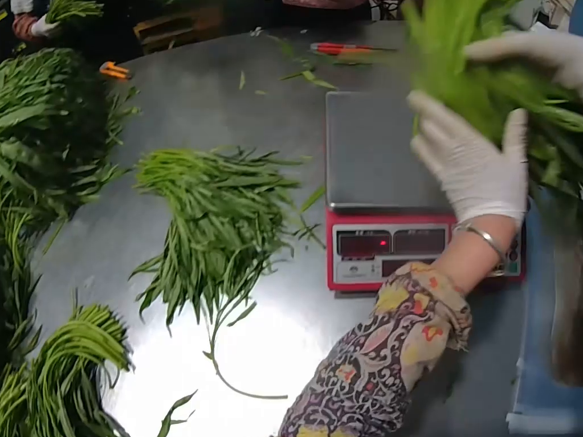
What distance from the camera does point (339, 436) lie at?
20.4 centimetres

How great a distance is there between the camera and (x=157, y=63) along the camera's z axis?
83.1cm

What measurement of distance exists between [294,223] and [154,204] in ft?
0.855

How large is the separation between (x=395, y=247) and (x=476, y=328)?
0.564 ft

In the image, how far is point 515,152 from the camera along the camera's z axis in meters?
0.252

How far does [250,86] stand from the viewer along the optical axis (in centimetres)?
73.4

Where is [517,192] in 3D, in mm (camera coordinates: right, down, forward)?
(189, -24, 249)

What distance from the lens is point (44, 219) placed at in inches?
24.37

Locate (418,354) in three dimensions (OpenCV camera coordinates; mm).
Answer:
(92, 99, 229)

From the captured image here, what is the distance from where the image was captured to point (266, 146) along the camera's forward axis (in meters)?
0.635

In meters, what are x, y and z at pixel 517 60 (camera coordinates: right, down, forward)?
(0.184, -0.135, 0.223)

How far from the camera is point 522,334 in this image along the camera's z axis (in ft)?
1.371

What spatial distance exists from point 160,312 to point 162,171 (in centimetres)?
23.2

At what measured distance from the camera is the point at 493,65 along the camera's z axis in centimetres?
23.4

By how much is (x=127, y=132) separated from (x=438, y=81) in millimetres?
670

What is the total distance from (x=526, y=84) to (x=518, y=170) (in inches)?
3.05

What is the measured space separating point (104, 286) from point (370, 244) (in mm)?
446

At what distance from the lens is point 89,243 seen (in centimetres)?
58.4
